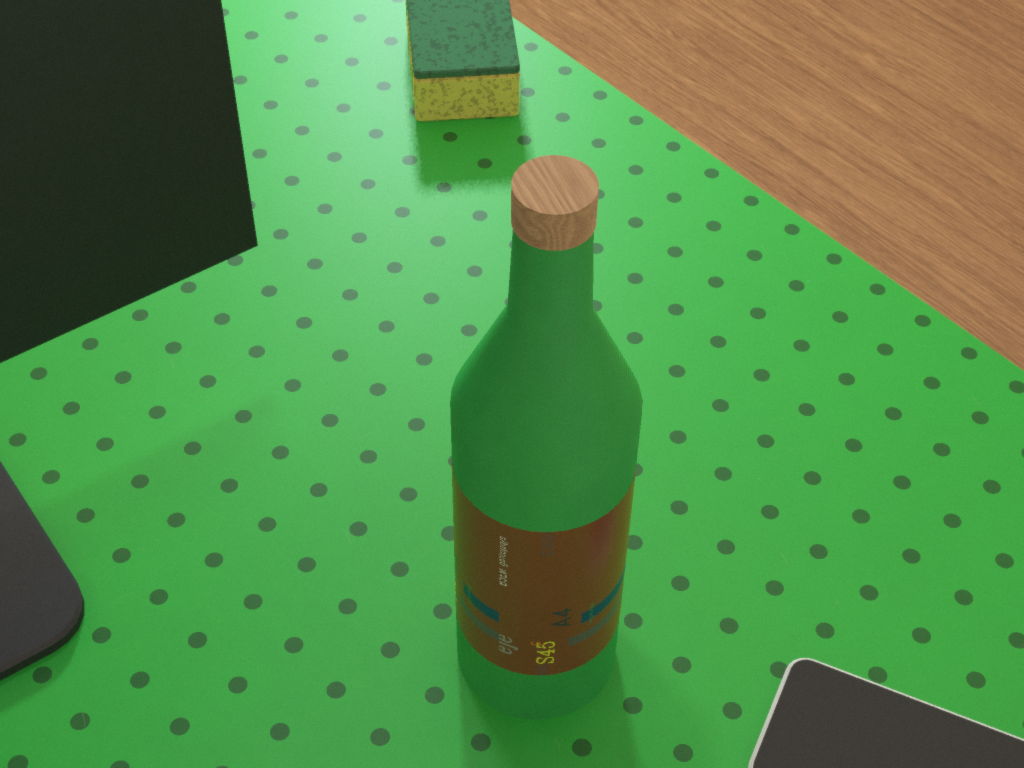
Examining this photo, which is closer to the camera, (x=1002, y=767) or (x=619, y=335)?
(x=1002, y=767)

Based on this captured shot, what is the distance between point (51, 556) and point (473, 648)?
0.222 metres

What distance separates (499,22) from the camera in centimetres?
104.5

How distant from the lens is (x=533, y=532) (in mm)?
656

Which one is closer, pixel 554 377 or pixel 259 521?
pixel 554 377

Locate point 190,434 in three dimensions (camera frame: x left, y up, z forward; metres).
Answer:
(0.171, -0.027, 0.878)

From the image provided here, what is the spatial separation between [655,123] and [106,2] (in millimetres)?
456

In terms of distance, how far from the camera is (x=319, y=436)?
2.879 feet

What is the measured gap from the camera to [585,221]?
564 millimetres

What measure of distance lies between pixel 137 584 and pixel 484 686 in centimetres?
18.4

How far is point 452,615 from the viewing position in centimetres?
80.6

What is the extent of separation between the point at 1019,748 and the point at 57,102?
0.511 metres

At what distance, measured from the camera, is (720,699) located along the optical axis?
2.550 feet

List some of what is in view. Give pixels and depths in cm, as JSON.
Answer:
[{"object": "bottle", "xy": [543, 465], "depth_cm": 62.6}]

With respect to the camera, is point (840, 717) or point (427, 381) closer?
point (840, 717)

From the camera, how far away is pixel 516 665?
735 mm

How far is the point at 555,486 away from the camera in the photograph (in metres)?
0.633

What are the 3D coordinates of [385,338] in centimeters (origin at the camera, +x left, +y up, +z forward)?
(7.1, 2.5, 92.4)
